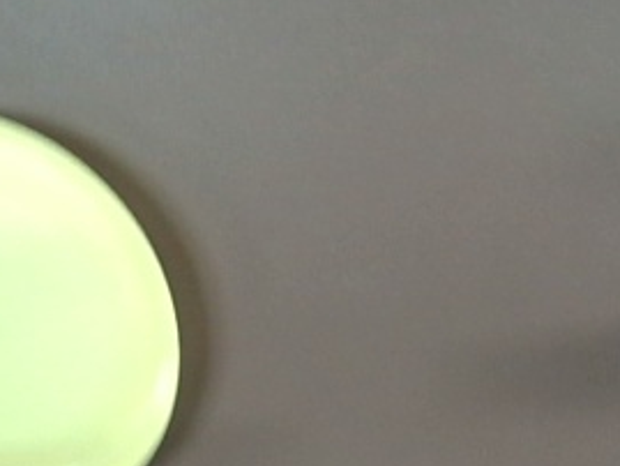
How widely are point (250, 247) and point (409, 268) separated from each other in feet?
0.220

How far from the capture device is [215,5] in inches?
14.25

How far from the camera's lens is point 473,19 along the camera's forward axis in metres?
0.351

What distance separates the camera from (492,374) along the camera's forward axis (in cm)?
38.1

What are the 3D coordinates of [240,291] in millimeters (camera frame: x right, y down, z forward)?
(-29, 26, 386)

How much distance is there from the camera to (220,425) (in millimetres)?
400

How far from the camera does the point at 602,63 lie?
0.348 meters

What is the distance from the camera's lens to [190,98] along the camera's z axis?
371mm

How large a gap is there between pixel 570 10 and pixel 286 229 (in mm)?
142

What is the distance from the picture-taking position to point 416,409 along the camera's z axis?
0.388 meters

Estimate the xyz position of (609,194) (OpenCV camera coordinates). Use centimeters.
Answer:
(12.3, -1.6, 35.8)

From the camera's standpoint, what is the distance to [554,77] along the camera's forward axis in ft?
1.154

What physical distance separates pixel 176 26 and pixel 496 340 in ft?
0.596

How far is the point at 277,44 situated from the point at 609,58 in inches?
5.11

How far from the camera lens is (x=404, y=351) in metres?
0.383

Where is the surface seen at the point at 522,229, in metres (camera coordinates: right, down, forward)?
(0.088, -0.001, 0.366)

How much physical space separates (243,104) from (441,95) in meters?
0.079

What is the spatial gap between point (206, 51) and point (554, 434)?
0.219 metres
